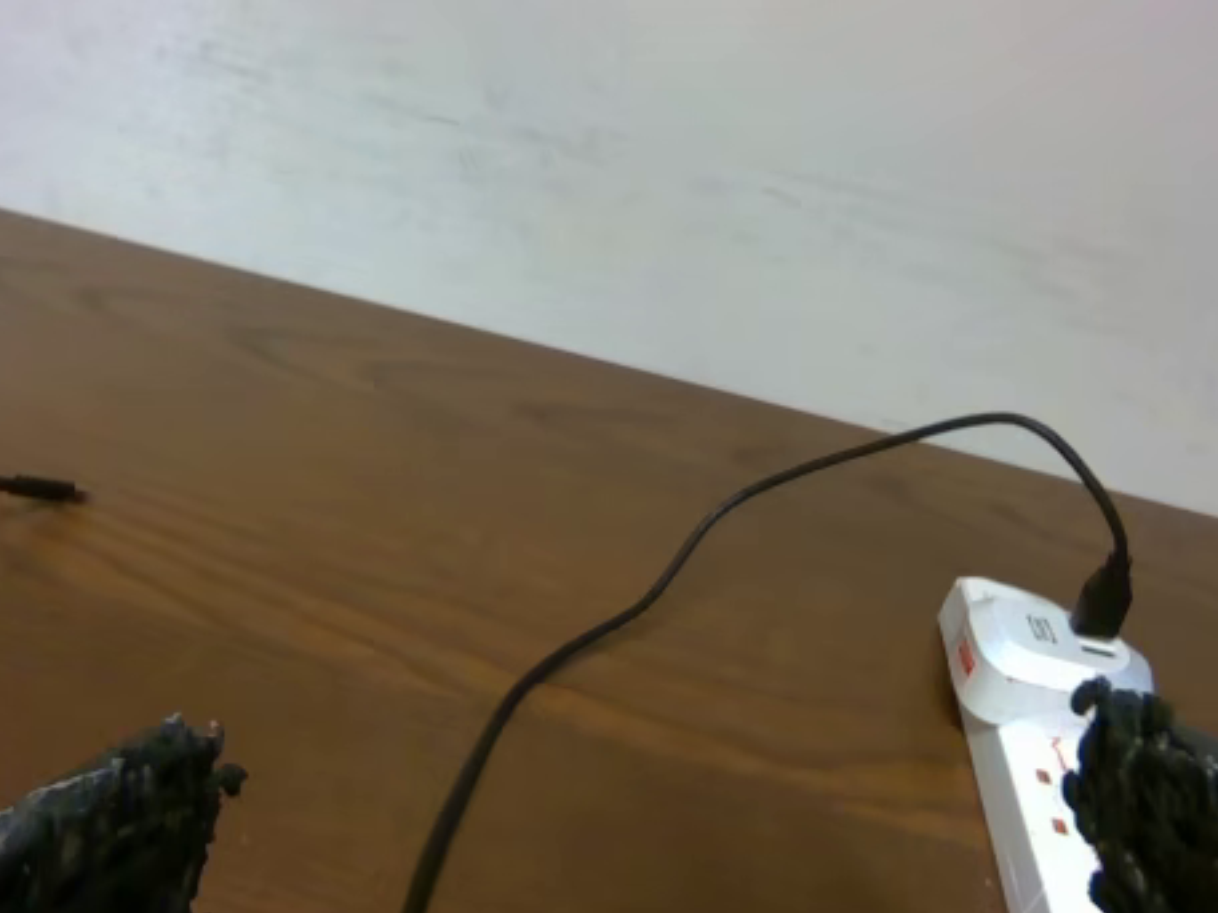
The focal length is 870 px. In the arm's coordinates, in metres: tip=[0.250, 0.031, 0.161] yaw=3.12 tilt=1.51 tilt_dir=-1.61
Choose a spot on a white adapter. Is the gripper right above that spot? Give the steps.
White adapter: at (1019, 658)
Where the gripper would land: below the picture
Gap right in the picture ≈ 0.171 m
Gap up in the picture ≈ 0.190 m
Picture right, in the arm's axes = (cos(yaw), sin(yaw)) = (cos(3.12), sin(3.12)) = (-1.000, 0.022)
Picture up, in the arm's axes = (-sin(yaw), cos(yaw)) = (-0.022, -1.000)
Move = gap right × picture right + gap up × picture up = 0.171 × (-1.000, 0.022) + 0.190 × (-0.022, -1.000) = (-0.175, -0.186) m
Target = tip + move = (0.250, 0.031) + (-0.175, -0.186) = (0.075, -0.155) m
Distance to move = √((-0.175)² + (-0.186)²) = 0.255 m
Lined up (within 0.02 m)? 0.255 ≥ 0.02, so no
